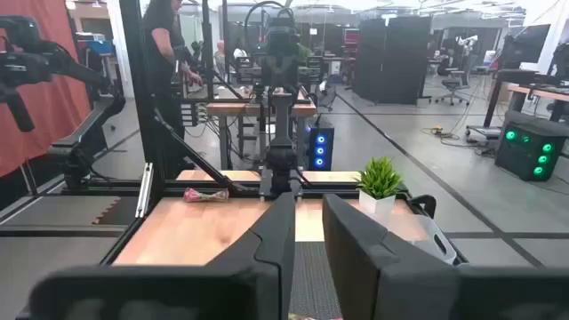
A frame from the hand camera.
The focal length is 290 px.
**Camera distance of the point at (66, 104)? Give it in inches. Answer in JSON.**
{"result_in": 109}

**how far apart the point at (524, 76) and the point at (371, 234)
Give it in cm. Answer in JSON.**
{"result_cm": 432}

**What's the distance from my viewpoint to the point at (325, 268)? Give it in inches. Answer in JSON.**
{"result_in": 23}

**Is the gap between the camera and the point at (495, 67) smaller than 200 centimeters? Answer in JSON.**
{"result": false}

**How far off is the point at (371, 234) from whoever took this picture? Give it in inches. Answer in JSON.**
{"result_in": 3}

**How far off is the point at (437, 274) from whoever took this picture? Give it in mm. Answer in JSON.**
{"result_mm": 40}

